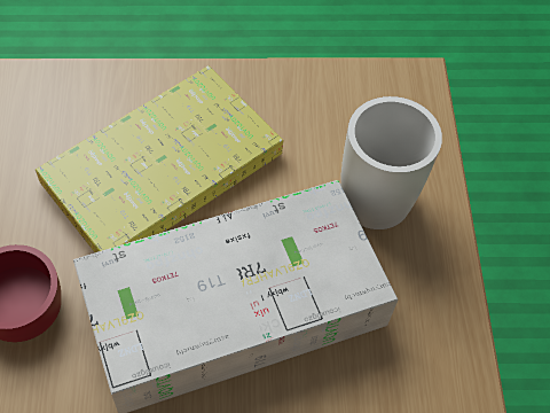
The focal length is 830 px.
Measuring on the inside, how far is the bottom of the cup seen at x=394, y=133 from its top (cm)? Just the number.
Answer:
8.3
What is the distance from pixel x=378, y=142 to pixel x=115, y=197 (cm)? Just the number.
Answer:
21.1
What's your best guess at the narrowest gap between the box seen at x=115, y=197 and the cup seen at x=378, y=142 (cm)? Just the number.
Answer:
5.5
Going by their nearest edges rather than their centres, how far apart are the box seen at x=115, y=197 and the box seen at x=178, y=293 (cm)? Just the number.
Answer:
0.8
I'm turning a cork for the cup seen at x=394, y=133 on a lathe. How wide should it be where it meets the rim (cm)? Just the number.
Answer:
5.7
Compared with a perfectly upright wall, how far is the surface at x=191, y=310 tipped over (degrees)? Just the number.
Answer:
90
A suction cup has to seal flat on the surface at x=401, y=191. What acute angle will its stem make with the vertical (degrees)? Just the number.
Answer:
88
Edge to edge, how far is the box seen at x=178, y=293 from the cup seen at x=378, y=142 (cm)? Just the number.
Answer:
0.5
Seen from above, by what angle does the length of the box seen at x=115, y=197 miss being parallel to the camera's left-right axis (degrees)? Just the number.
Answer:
40
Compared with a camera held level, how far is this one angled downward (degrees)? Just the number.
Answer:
59
